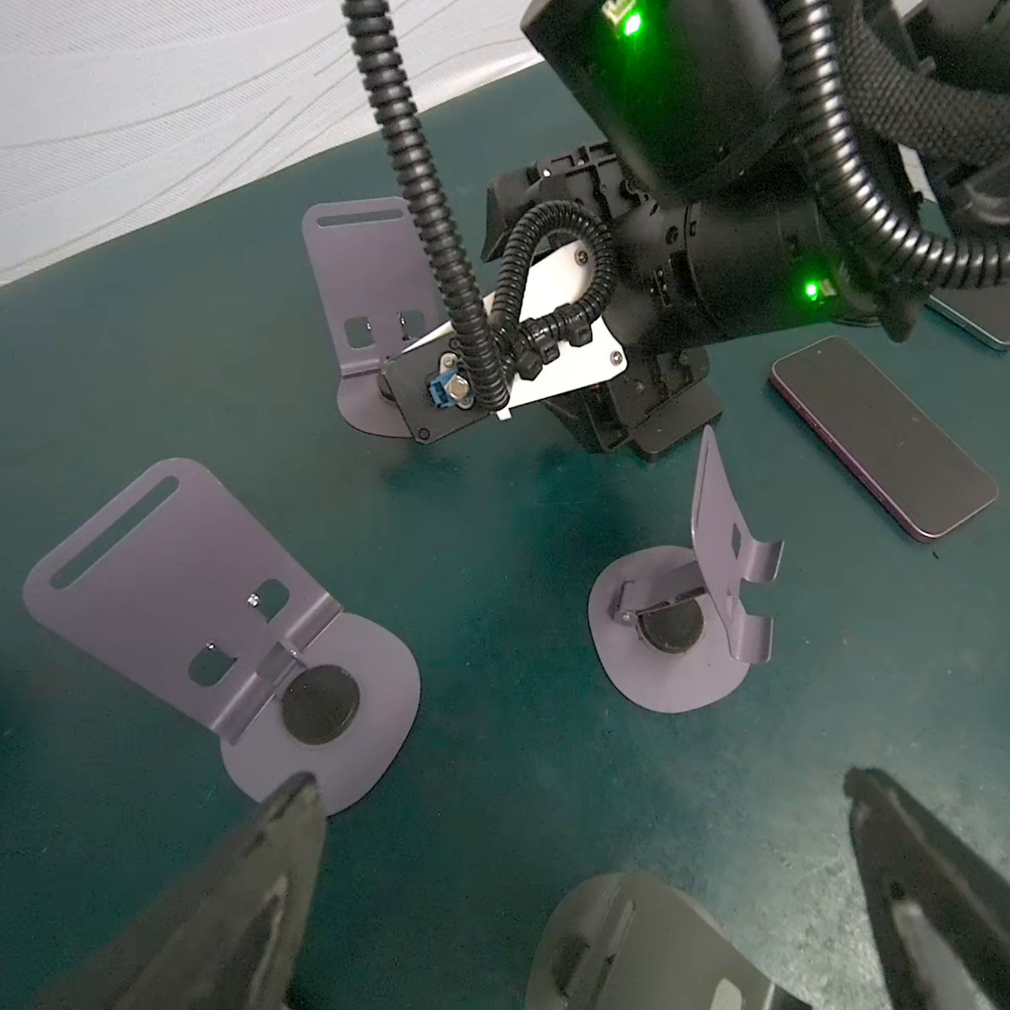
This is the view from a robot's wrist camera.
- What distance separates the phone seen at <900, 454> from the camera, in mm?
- Around 359 millimetres.
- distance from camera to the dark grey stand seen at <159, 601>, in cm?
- Around 18.2 centimetres.
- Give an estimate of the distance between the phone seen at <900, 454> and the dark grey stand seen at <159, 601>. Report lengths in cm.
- Around 38.5 centimetres.
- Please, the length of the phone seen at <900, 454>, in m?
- Around 0.147 metres.
